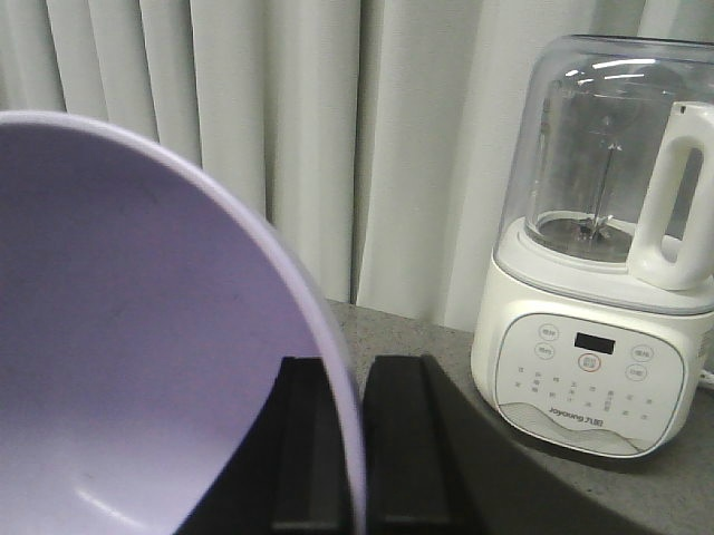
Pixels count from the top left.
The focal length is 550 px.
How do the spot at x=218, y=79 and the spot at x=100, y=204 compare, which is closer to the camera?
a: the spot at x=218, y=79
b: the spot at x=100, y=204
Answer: b
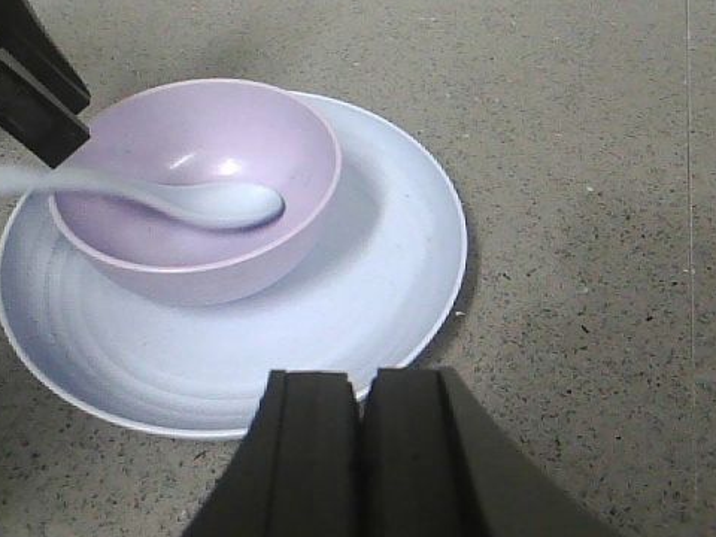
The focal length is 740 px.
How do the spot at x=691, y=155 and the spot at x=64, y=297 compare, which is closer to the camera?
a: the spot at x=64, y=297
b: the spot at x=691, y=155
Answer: a
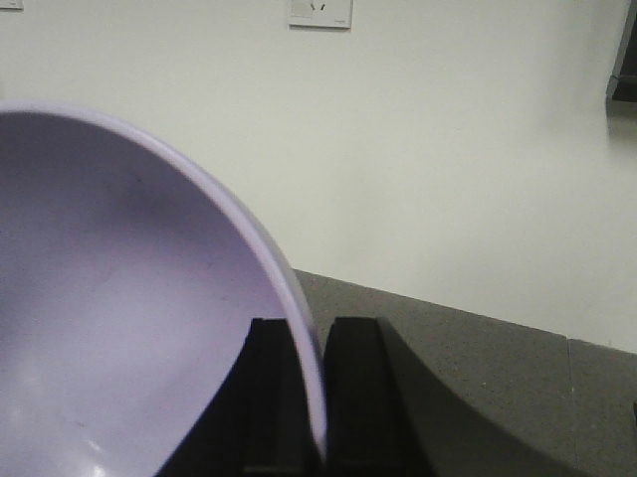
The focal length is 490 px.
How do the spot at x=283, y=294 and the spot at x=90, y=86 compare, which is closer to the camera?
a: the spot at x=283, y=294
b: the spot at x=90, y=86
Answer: a
